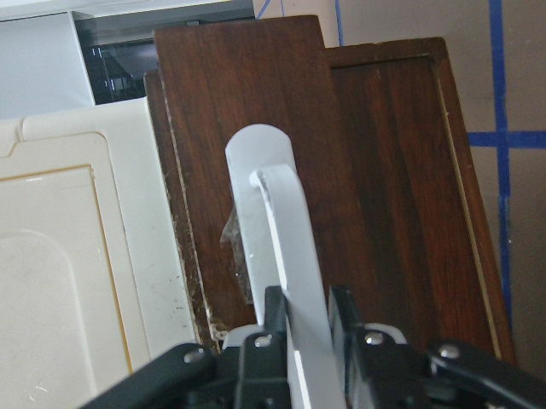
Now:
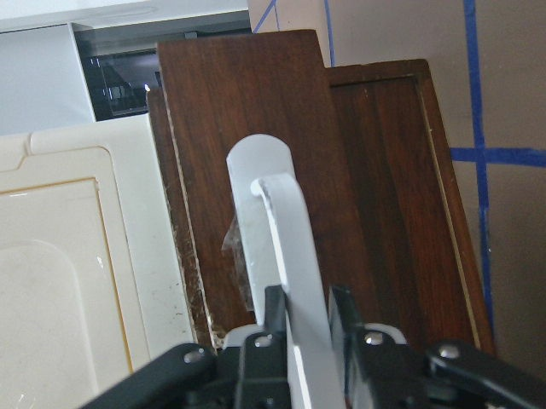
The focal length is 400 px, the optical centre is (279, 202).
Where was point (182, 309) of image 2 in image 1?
[183, 303]
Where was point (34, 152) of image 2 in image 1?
[26, 139]
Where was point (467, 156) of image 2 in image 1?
[487, 141]
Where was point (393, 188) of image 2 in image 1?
[407, 176]
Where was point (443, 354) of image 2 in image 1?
on the gripper
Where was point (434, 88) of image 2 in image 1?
[451, 68]
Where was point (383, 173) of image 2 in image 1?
[396, 159]
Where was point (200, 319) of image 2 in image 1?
[201, 313]
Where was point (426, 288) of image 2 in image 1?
[442, 281]
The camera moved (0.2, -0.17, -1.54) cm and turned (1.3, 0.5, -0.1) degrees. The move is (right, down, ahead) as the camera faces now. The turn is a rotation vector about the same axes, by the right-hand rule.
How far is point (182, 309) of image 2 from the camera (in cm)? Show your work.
Match in image 1: (183, 303)
Lens distortion: small
With the camera's turn undone = (183, 303) rotated by (-1.3, -0.5, 0.1) degrees = (179, 313)
Shift in y = 313 - 309 = 4 px, too small to triangulate
Depth by eye ~ 25.7 cm
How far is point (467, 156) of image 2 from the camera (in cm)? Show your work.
Match in image 1: (487, 141)
Lens distortion: small
With the camera's turn undone = (487, 141) rotated by (-1.3, -0.5, 0.1) degrees = (482, 151)
Shift in x = 482 - 467 = 15 px
Pixels from centre = 482 - 279 = 203 px
Depth = (focal length * move right - pixels from centre * move ahead) / shift = (400 * 0.2 - 203 * (-1.54)) / 15 = (80 - (-312.62)) / 15 = 392.62 / 15 = 26.2 cm
